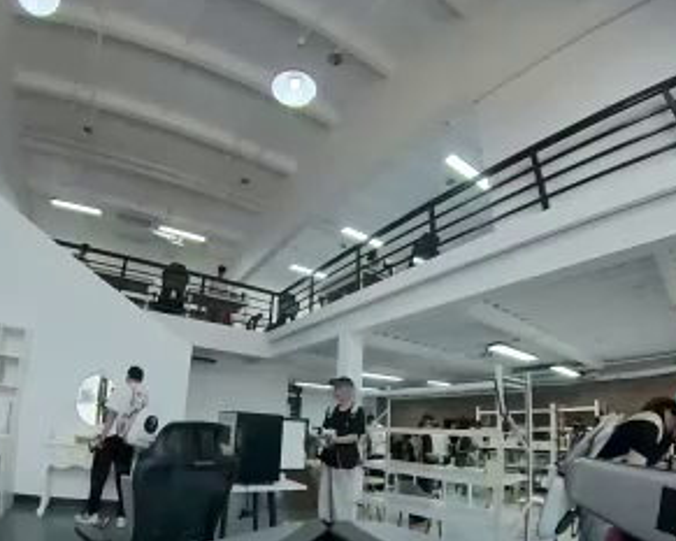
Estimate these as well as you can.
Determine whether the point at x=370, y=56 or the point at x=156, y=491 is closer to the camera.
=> The point at x=156, y=491
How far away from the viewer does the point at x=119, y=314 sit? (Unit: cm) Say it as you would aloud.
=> Three hundred fifty-eight centimetres
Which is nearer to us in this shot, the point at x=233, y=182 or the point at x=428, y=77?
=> The point at x=428, y=77
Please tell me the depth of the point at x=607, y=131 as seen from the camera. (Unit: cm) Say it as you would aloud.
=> Two hundred fifty-nine centimetres
